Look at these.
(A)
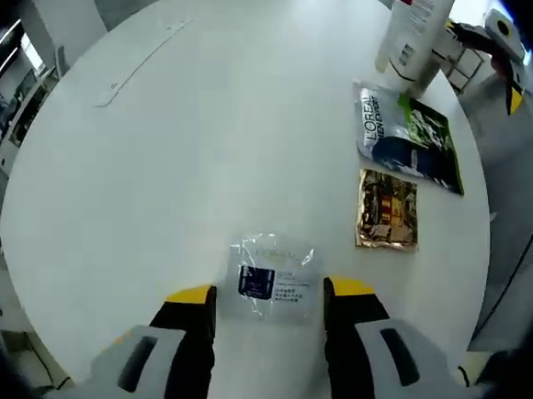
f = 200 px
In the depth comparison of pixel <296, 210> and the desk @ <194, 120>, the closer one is pixel <296, 210>.
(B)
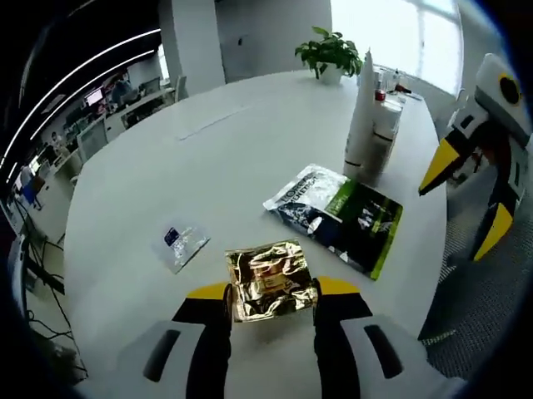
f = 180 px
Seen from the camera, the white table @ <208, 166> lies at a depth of 29.5 cm.
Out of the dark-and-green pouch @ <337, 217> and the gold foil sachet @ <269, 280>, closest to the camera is the gold foil sachet.
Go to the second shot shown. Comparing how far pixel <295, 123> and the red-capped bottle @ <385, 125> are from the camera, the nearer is the red-capped bottle @ <385, 125>.
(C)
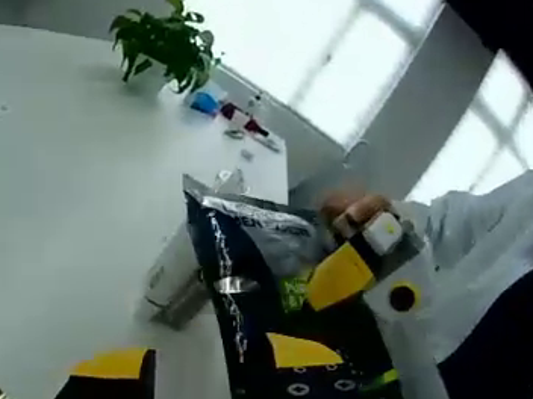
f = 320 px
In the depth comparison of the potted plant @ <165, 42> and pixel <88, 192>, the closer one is pixel <88, 192>.
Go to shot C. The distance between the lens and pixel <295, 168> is 263.3 cm.
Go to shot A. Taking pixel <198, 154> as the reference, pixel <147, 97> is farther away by 2.8 cm.
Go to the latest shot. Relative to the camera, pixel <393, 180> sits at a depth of 261.9 cm.
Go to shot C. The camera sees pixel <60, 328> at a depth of 22.7 cm.
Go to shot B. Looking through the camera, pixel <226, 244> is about 19.2 cm away.
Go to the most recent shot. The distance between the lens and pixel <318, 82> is 240.6 cm.
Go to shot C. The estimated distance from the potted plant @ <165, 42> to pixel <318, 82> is 174.7 cm.
